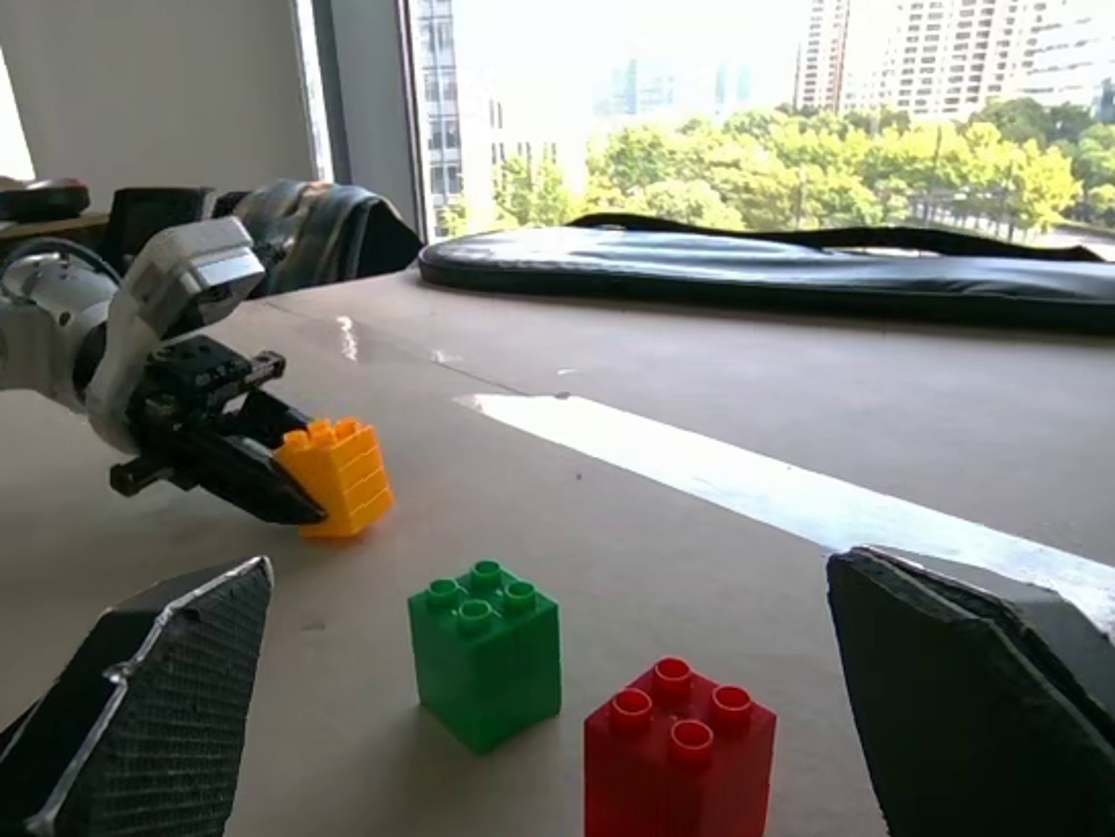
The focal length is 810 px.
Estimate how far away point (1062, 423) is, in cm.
37.8
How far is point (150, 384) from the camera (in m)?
0.333
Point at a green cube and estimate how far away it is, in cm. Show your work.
Position in the image: (489, 654)
Edges: (479, 562), (495, 745)
Apparent span = √((495 - 479)² + (745 - 562)²) = 184 px
Real span ≈ 5.2 cm
Depth = focal length · real span / apparent span = 810 · 5.2 / 184 = 22.9 cm
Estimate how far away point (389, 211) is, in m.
1.012
